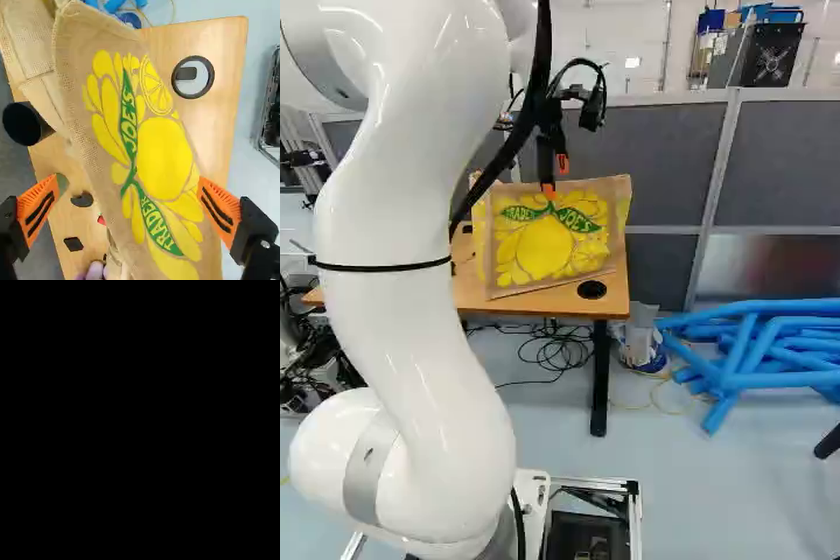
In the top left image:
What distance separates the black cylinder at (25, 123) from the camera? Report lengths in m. ~0.368 m
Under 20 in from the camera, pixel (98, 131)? yes
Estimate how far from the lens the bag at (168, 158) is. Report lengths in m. ~0.363 m
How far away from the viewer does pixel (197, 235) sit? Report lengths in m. ~0.318 m
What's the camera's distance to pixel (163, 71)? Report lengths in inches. ~16.4 in
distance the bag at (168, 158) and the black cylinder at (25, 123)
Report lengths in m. ~0.322 m
